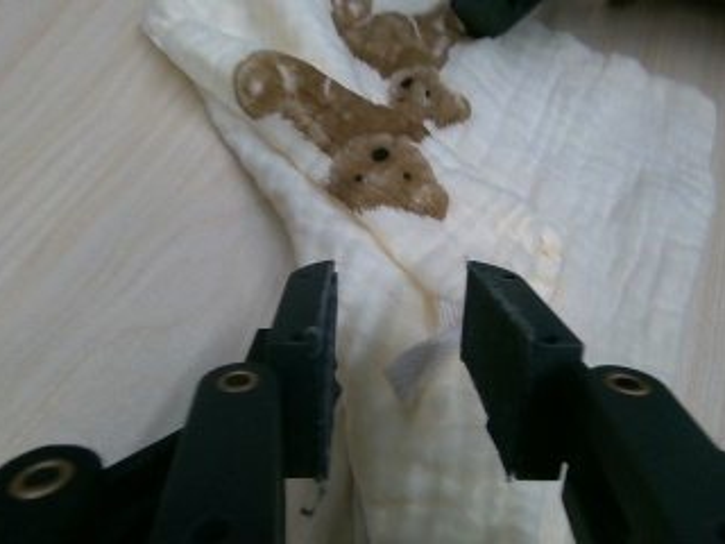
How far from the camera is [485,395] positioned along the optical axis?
8.8 centimetres

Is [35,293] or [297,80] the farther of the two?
[297,80]

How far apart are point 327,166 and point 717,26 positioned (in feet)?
0.73

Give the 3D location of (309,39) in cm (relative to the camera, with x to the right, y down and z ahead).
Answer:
(-2.0, -8.5, 18.0)

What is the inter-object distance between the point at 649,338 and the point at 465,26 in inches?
5.58

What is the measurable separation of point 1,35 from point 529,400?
0.21 metres

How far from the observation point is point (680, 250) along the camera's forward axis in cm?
17.4

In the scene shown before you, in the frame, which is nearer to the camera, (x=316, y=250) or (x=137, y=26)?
(x=316, y=250)

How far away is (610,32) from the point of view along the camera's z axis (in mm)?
223

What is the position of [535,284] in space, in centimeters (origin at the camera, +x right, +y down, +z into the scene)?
(5.4, 0.4, 15.3)

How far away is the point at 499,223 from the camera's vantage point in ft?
0.50

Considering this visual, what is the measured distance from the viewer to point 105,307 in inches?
5.41

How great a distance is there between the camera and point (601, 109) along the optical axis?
19.9 centimetres

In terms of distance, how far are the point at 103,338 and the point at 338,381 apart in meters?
0.07

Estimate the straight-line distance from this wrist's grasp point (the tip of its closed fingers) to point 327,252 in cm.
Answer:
2.9

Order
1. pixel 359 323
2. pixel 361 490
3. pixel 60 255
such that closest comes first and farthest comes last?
pixel 361 490 → pixel 359 323 → pixel 60 255

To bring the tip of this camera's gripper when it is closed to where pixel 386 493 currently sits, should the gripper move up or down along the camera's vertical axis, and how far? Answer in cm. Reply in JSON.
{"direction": "down", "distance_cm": 3.6}

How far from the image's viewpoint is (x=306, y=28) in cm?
18.3

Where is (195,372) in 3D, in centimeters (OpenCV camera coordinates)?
(-4.5, 2.7, 13.3)

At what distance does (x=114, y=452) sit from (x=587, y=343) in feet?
0.45

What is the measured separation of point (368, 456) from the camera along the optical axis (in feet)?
0.33

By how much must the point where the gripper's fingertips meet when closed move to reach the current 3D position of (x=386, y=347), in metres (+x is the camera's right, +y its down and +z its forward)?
(-0.003, 0.010, 0.004)

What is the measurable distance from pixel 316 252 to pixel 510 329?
0.07 m

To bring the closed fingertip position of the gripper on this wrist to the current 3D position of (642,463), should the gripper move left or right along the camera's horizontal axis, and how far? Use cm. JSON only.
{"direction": "right", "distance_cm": 2.2}

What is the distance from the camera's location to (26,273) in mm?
139

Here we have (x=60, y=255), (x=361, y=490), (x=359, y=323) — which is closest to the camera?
(x=361, y=490)

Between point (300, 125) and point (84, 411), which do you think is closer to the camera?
point (84, 411)
